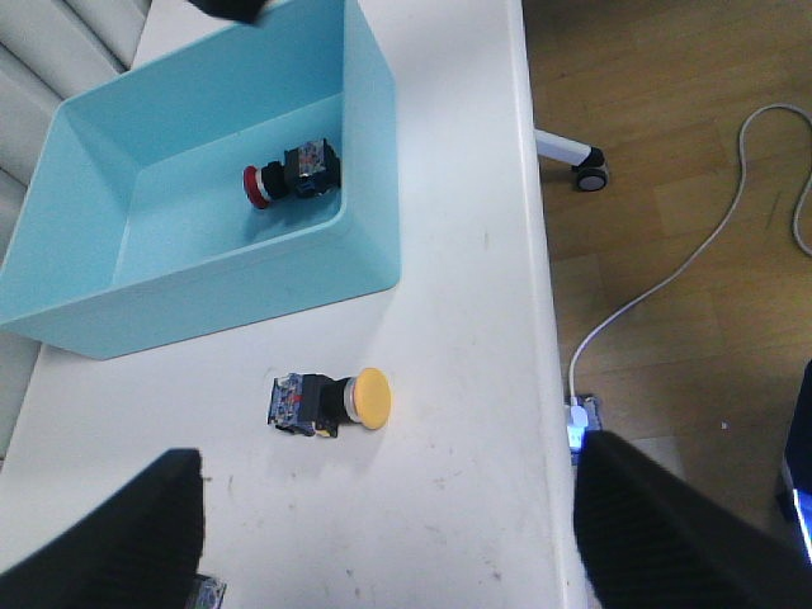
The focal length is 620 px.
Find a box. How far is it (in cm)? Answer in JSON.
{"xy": [142, 248], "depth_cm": 59.2}
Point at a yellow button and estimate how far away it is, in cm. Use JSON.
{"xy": [371, 392], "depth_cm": 39.4}
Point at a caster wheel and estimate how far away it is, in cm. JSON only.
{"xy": [590, 178], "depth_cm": 134.1}
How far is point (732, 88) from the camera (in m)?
1.34
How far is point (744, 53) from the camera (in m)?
1.36
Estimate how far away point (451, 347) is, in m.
0.41
